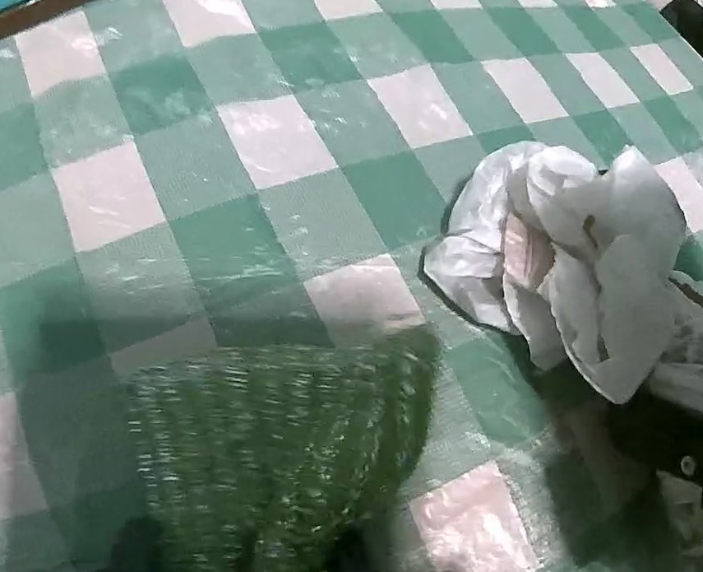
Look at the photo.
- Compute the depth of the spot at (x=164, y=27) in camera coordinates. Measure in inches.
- approx. 7 in
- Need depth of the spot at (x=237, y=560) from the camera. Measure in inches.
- approx. 4 in
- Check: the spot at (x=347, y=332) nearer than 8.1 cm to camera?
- no
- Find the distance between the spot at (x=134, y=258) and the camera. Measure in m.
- approx. 0.14 m
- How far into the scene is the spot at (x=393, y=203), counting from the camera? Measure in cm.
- approx. 17 cm
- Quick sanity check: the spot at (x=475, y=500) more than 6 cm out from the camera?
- yes
